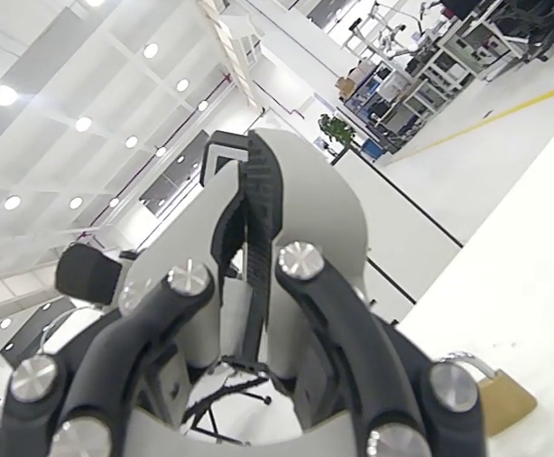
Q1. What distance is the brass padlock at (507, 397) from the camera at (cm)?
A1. about 34 cm

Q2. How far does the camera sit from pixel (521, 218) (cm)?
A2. about 54 cm

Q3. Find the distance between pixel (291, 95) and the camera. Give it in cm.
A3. about 637 cm

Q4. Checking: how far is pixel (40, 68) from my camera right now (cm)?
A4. about 413 cm

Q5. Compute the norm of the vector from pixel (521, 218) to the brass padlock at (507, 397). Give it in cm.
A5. about 27 cm

